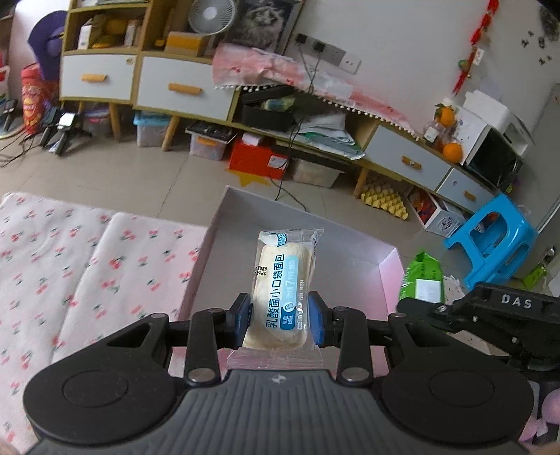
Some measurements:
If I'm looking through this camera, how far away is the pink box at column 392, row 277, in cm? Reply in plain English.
The pink box at column 392, row 277 has a depth from the camera of 32.8 centimetres.
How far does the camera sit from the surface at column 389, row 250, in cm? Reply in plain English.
The distance from the camera to the surface at column 389, row 250 is 34.7 centimetres.
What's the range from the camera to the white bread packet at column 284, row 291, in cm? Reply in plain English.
The distance between the lens and the white bread packet at column 284, row 291 is 13.9 centimetres.
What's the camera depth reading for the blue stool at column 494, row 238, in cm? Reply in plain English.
Seen from the camera, the blue stool at column 494, row 238 lies at a depth of 113.3 centimetres.
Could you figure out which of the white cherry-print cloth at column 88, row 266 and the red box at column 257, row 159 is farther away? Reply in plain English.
Of the white cherry-print cloth at column 88, row 266 and the red box at column 257, row 159, the one sitting further away is the red box.
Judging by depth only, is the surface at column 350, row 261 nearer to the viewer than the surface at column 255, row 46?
Yes
